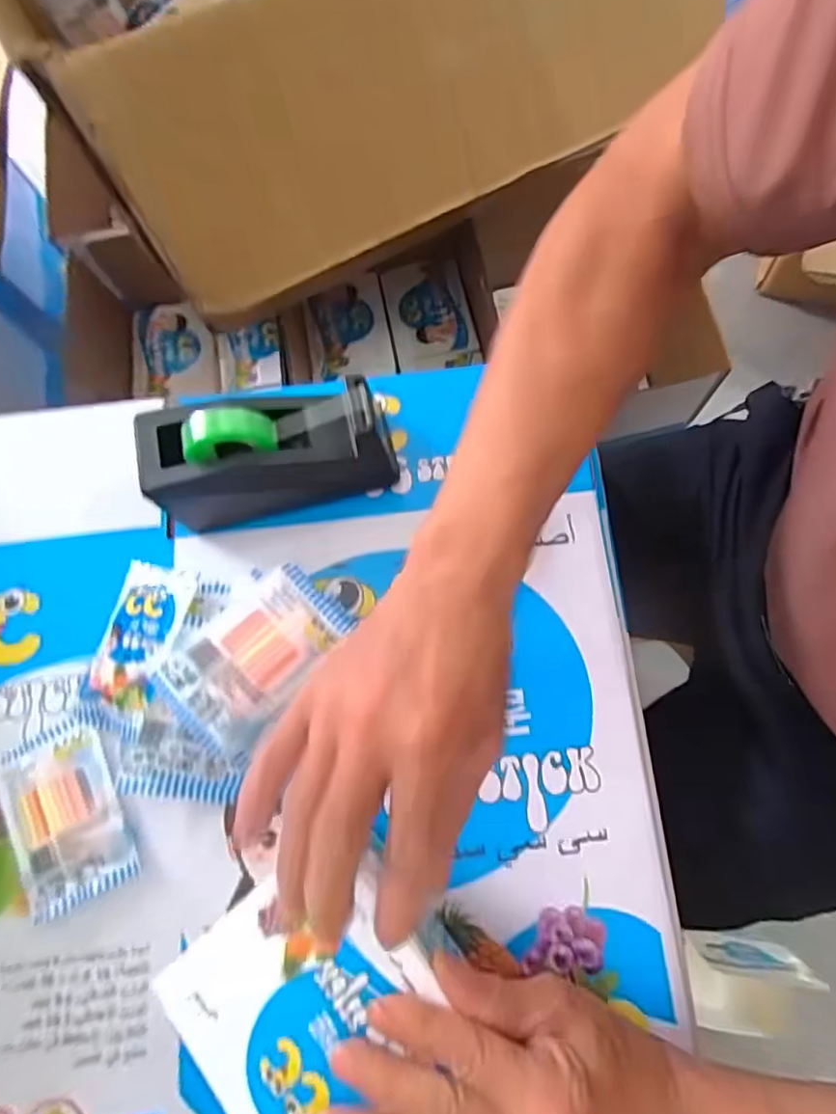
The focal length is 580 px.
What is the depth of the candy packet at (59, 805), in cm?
34.8
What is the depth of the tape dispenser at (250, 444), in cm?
37.4
